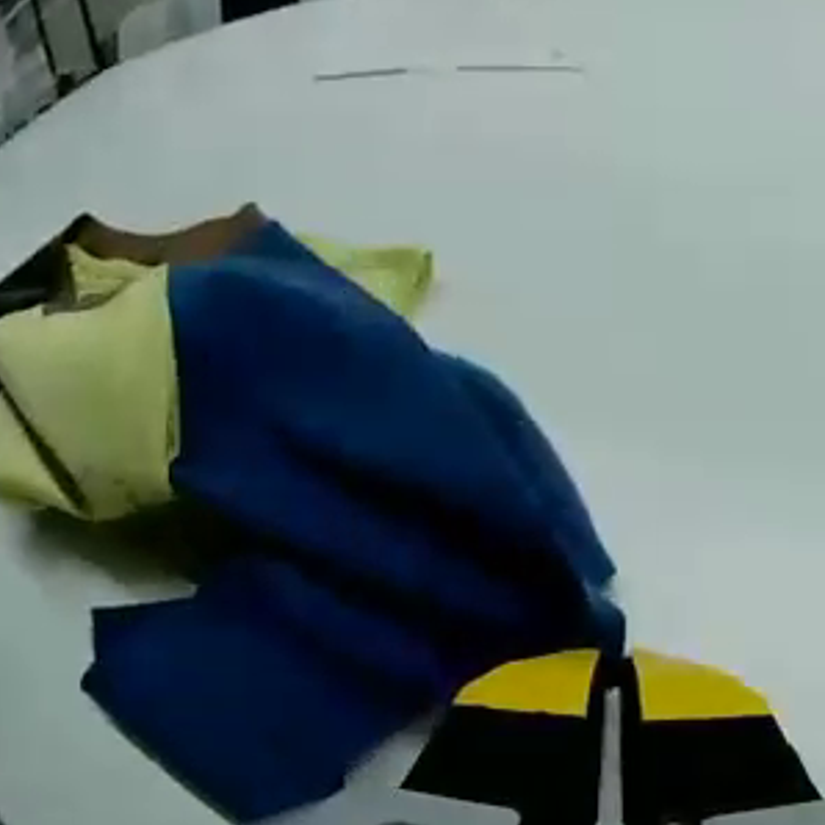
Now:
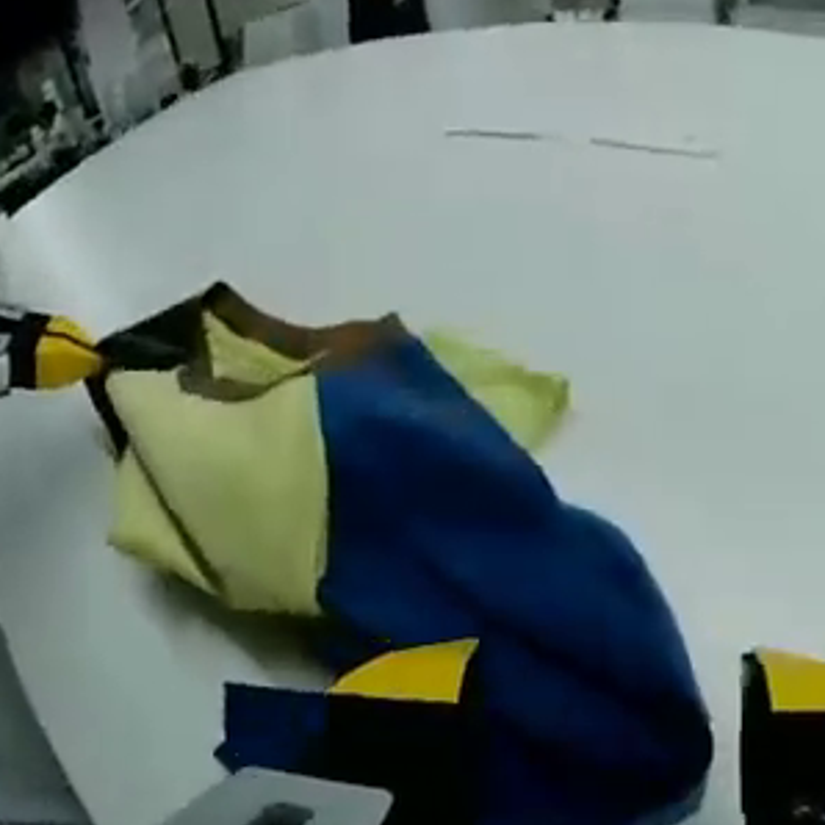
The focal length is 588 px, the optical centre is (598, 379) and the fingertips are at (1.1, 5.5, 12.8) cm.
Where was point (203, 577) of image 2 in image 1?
[66, 497]
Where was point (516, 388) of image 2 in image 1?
[382, 272]
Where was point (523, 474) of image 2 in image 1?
[386, 327]
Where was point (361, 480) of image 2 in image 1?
[211, 351]
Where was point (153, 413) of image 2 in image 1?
[17, 340]
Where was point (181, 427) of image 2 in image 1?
[40, 340]
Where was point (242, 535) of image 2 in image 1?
[94, 428]
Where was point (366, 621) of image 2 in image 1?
[221, 496]
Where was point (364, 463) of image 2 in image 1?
[213, 335]
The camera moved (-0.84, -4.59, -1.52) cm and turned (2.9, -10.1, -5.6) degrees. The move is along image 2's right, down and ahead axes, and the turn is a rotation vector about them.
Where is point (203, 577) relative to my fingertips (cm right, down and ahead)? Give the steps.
In image 1: (66, 497)
Lens distortion: too large to triangulate
Depth ≈ 17.3 cm
Right of the camera ≈ -14.7 cm
Down from the camera ≈ 7.3 cm
From the fingertips = (right, down, depth) - fingertips = (-14.7, 7.3, 17.3) - (1.1, 5.5, 12.8) = (-15.8, 1.8, 4.5) cm
Is that point where the fingertips would close? no
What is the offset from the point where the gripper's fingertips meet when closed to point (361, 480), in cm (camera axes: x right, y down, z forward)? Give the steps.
In image 1: (211, 351)
Lens distortion: too large to triangulate
Depth ≈ 16.7 cm
Right of the camera ≈ -7.2 cm
Down from the camera ≈ 3.1 cm
From the fingertips = (right, down, depth) - fingertips = (-7.2, 3.1, 16.7) - (1.1, 5.5, 12.8) = (-8.3, -2.4, 3.9) cm
Is that point where the fingertips would close? no
